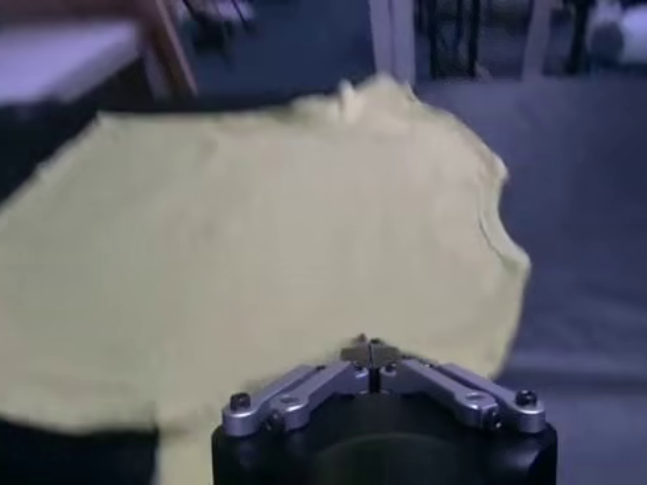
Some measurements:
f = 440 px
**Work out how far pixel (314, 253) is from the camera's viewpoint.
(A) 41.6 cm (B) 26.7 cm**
A

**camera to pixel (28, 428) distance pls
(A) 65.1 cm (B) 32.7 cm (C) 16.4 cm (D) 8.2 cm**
B

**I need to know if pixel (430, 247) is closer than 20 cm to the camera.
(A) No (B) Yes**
A

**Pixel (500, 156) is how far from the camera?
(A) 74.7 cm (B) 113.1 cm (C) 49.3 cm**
C

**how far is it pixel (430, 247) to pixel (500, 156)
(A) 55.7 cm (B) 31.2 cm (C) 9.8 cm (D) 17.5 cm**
D

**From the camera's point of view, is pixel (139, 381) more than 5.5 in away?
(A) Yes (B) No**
A

